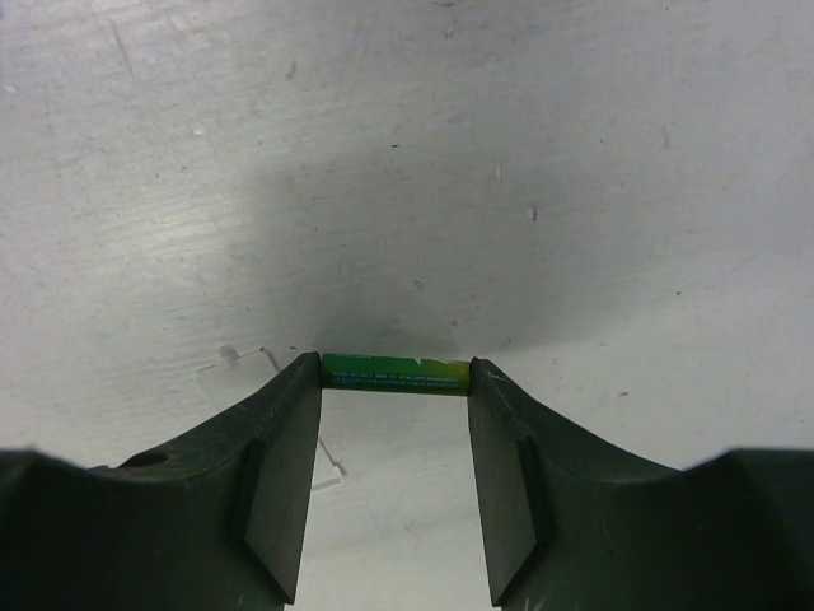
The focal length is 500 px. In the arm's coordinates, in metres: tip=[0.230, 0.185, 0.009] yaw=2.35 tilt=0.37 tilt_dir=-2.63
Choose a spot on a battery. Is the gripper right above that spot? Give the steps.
Battery: at (351, 372)
Spot straight below the gripper: (394, 366)
Offset right in the image ≈ -0.012 m
Offset up in the image ≈ 0.006 m
Image right, in the arm's axes = (cos(yaw), sin(yaw)) = (cos(2.35), sin(2.35)) = (-0.703, 0.711)
Image up, in the arm's axes = (-sin(yaw), cos(yaw)) = (-0.711, -0.703)
Move = offset right * image right + offset up * image up = -0.012 * (-0.703, 0.711) + 0.006 * (-0.711, -0.703) = (0.004, -0.013) m
Target = tip + move = (0.230, 0.185) + (0.004, -0.013) = (0.234, 0.172) m
Length of the move = sqrt(0.004^2 + (-0.013)^2) = 0.014 m
Lined up (within 0.02 m)? 0.014 < 0.02, so yes
